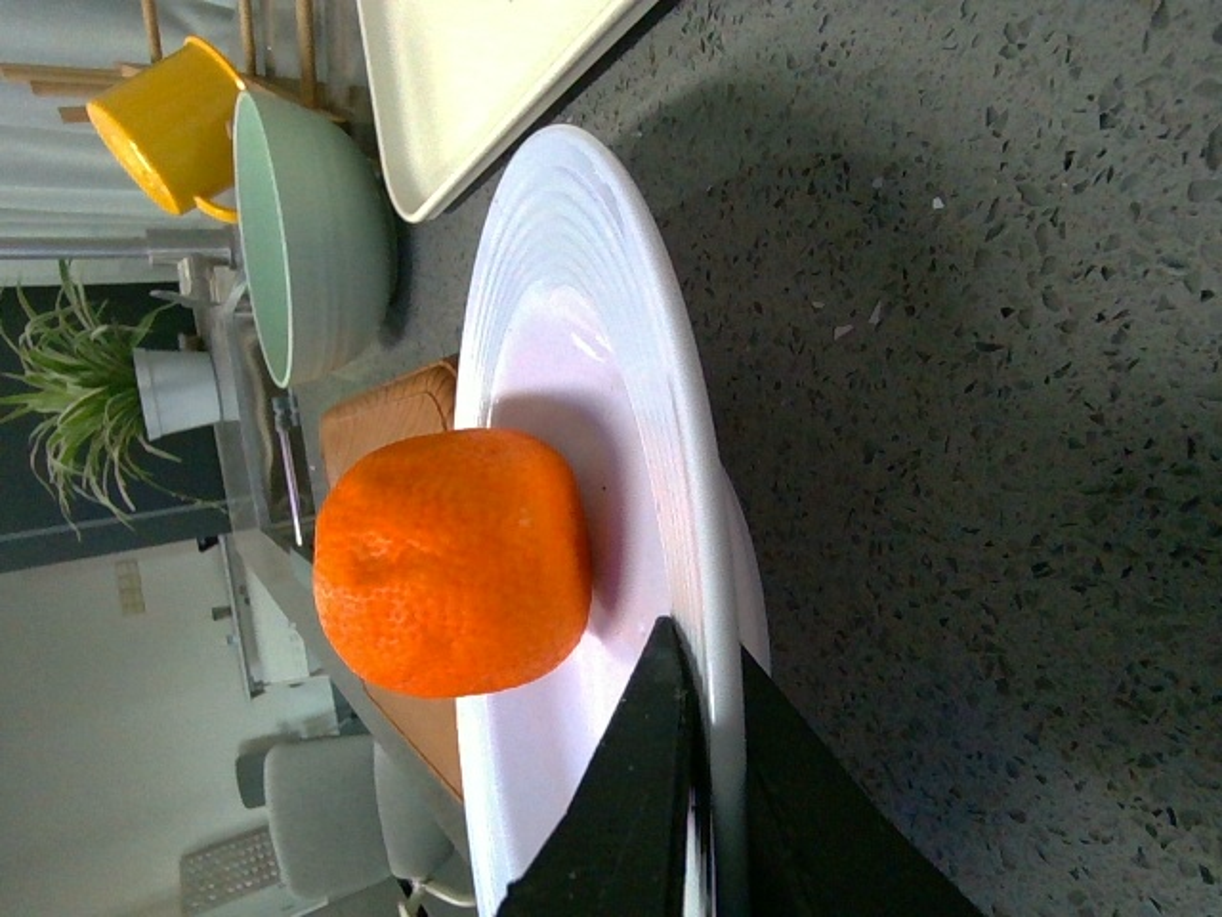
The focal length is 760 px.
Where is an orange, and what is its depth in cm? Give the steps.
Position in the image: (453, 562)
Endpoints: (313, 583), (589, 546)
Size in the image = √((589 - 313)² + (583 - 546)²) = 278 px
Real size ≈ 6.2 cm
Distance = focal length · real size / size in the image = 760 · 6.2 / 278 = 16.9 cm
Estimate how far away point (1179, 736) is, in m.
0.10
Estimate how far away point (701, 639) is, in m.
0.08
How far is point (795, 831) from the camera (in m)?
0.07
